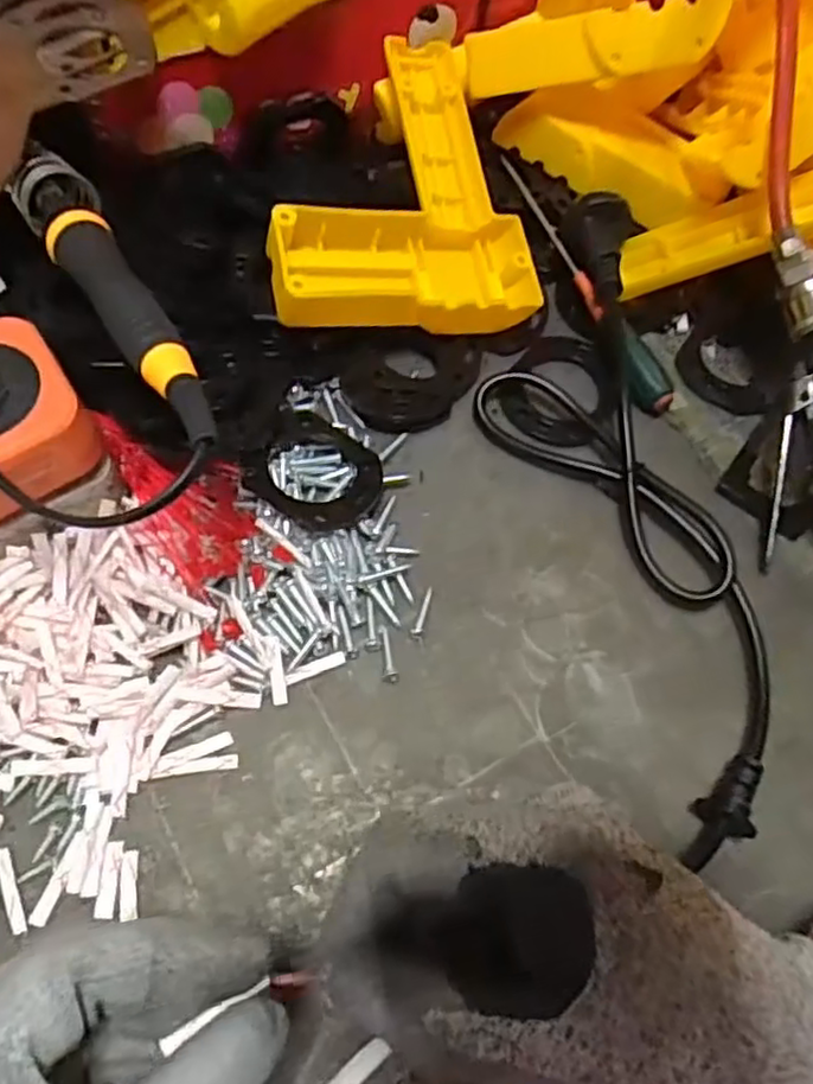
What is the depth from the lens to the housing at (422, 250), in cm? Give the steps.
Opposite edges: (402, 37), (402, 326)
Actual size parallel to the image plane ≈ 13.2 cm
Size in the image = 326 - 37 = 289 px
Focal length ≈ 780 px
Depth = focal length · actual size / size in the image = 780 · 13.2 / 289 = 35.6 cm
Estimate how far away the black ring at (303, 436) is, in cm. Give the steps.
Opposite edges: (270, 435), (376, 507)
Actual size parallel to the image plane ≈ 5.4 cm
Size in the image = √((376 - 270)² + (507 - 435)²) = 128 px
Depth = focal length · actual size / size in the image = 780 · 5.4 / 128 = 32.9 cm
